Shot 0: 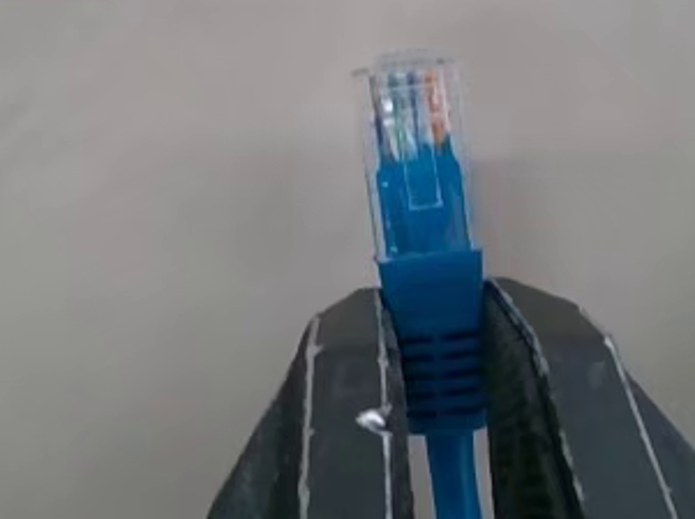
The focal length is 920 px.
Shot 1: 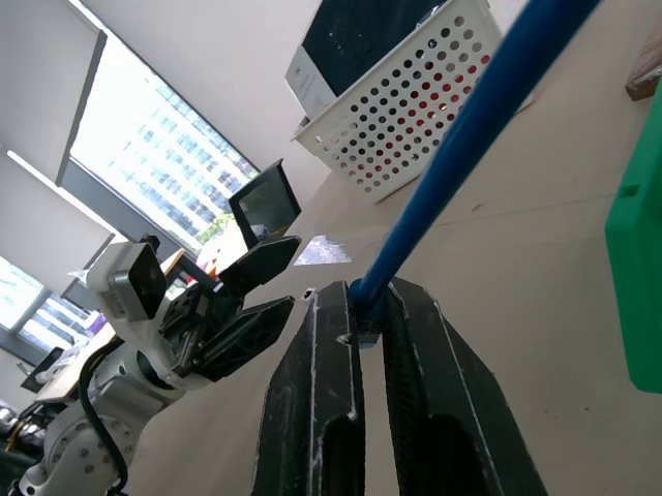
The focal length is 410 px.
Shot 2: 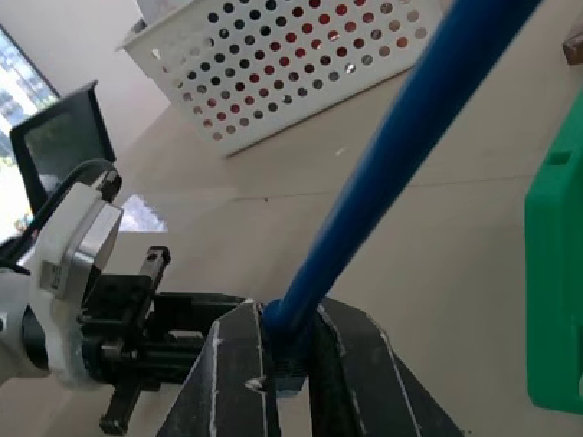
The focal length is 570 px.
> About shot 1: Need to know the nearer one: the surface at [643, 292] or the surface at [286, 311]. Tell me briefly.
The surface at [643, 292], it seems.
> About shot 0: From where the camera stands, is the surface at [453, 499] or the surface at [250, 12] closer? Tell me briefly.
The surface at [453, 499] is the nearer one.
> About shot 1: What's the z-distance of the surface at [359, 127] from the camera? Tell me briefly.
49.7 cm from the camera.
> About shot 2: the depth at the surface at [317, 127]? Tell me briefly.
Depth: 52.0 cm.
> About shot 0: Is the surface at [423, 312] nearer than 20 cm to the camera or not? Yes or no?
yes
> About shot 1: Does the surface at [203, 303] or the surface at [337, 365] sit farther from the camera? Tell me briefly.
The surface at [203, 303] is further.
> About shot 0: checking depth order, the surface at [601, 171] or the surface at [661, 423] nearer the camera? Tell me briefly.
The surface at [661, 423] is closer to the camera.
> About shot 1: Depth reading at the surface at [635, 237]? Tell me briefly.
That's 13.6 cm.
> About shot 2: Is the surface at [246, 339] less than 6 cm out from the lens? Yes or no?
no
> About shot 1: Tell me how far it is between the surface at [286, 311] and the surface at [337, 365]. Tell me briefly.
Looks like 19.9 cm.
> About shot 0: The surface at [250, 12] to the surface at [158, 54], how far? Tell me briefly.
I get 1.5 cm.
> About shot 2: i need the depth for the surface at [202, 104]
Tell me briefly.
I'd say 53.5 cm.
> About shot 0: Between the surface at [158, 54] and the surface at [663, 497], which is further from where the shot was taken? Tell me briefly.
The surface at [158, 54] lies farther out.
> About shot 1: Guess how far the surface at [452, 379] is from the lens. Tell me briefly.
The camera is 6.3 cm from the surface at [452, 379].
